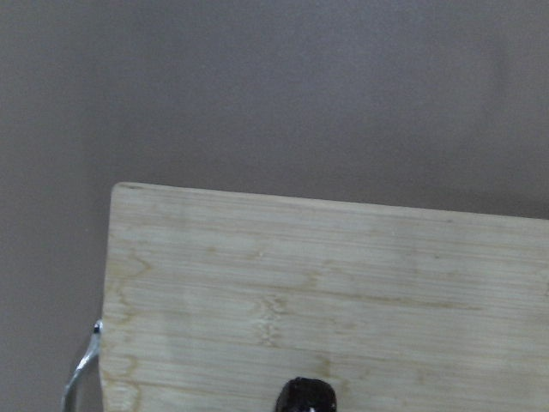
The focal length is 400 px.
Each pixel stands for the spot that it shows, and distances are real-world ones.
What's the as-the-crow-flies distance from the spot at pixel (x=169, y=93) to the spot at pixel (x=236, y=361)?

The direct distance between the spot at pixel (x=169, y=93) and the spot at pixel (x=236, y=361) works out to 12.6 cm.

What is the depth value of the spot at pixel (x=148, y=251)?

From the viewpoint of this photo, the spot at pixel (x=148, y=251) is 17.0 cm away.

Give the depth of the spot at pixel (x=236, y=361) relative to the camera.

The depth of the spot at pixel (x=236, y=361) is 17.2 cm.

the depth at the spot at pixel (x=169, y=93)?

The spot at pixel (x=169, y=93) lies at roughly 18.7 cm from the camera.

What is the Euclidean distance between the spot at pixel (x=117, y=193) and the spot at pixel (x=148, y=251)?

The straight-line distance between the spot at pixel (x=117, y=193) and the spot at pixel (x=148, y=251) is 2.8 cm.

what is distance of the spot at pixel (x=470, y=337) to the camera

In this image, the depth of the spot at pixel (x=470, y=337) is roughly 16.7 cm.

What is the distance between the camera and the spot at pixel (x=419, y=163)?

The distance from the camera to the spot at pixel (x=419, y=163) is 18.4 cm.

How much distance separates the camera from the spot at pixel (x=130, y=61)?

The z-distance from the camera to the spot at pixel (x=130, y=61) is 18.7 cm.

